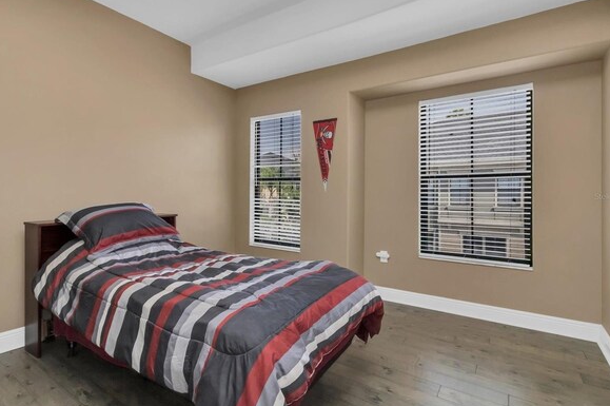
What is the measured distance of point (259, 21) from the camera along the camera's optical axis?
3.28 metres

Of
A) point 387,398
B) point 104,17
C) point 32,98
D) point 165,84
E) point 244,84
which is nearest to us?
point 387,398

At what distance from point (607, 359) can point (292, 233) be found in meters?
3.02

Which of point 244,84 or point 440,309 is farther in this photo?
point 244,84

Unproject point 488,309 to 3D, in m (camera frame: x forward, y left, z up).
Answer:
(3.27, -1.78, -1.03)

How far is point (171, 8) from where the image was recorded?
10.1 feet

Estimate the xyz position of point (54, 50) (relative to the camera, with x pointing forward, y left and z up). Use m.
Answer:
(2.70, 2.14, 1.31)

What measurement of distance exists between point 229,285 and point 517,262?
2784 mm

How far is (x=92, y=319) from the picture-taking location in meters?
1.88

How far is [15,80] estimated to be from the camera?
97.8 inches

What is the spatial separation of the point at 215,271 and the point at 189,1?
97.9 inches

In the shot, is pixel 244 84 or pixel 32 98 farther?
pixel 244 84

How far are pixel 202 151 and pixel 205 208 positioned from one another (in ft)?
2.35

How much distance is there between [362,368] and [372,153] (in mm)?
2399

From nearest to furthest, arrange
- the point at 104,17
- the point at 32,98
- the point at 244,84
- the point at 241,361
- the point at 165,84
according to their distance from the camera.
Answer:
the point at 241,361 < the point at 32,98 < the point at 104,17 < the point at 165,84 < the point at 244,84

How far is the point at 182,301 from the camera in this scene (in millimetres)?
1608

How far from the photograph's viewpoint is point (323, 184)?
3.85 meters

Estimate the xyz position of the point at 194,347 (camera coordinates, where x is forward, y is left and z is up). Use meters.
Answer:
(1.42, 0.48, -0.62)

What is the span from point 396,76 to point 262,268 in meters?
2.38

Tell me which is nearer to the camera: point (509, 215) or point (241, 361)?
point (241, 361)

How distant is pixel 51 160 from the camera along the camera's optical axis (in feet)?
8.86

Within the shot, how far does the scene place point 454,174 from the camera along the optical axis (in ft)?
11.4

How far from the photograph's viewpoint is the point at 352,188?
3741 millimetres
